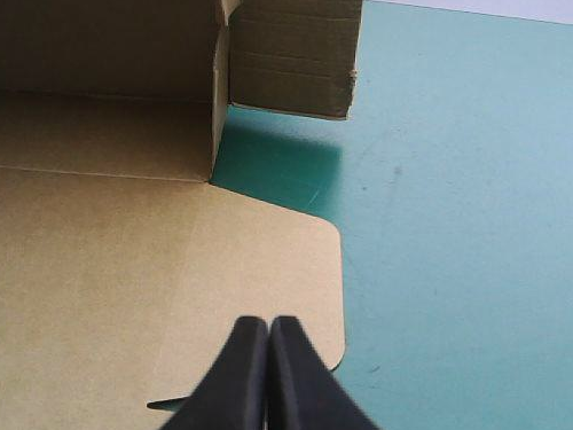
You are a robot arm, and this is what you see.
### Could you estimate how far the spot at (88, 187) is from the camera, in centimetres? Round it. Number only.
40

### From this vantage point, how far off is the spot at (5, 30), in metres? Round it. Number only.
0.42

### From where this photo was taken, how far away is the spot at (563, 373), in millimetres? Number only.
313

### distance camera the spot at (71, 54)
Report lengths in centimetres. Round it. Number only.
44

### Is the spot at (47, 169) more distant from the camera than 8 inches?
Yes

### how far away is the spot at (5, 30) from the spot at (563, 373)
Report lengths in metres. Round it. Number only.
0.44

